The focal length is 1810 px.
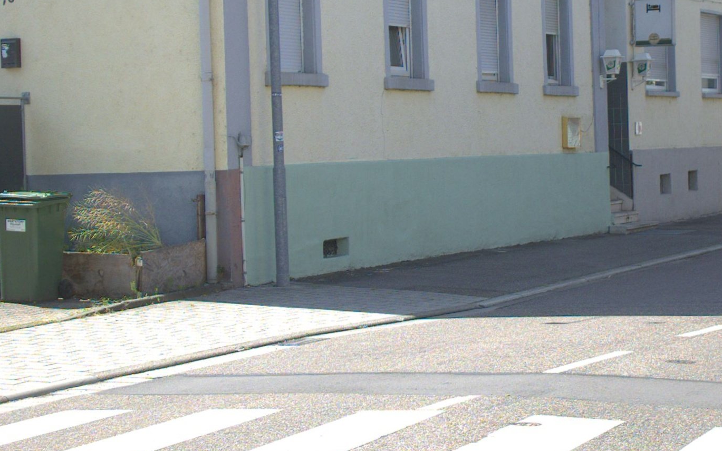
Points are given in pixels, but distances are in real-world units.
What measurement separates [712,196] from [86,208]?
55.8 feet

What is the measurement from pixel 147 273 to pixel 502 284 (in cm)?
392

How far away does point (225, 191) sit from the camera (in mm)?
18508

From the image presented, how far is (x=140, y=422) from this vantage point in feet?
34.0

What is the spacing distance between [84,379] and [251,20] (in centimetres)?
700

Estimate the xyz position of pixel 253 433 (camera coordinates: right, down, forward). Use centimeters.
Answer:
(-57, 110, 969)

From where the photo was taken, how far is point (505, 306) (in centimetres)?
1745

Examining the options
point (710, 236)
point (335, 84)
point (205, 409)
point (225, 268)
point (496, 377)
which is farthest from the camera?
point (710, 236)

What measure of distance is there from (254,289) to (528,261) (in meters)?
5.01

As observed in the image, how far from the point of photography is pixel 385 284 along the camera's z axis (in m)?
19.3

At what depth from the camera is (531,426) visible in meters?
9.46

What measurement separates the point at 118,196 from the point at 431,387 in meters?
7.84

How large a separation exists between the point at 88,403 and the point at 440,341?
3.49 metres

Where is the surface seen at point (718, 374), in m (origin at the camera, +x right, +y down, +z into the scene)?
(2.27, 0.94, 11.46)

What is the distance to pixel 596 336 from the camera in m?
14.0

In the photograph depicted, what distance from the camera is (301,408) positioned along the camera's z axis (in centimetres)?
1061

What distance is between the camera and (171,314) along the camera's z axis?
54.4ft

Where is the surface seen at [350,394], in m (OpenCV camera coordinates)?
(-0.06, 1.03, 11.10)

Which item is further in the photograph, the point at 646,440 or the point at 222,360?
the point at 222,360

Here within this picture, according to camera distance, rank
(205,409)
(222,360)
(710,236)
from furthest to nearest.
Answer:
(710,236), (222,360), (205,409)

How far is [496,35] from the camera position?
24291 mm

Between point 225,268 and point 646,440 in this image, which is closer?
point 646,440

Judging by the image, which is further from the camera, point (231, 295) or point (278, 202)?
point (278, 202)
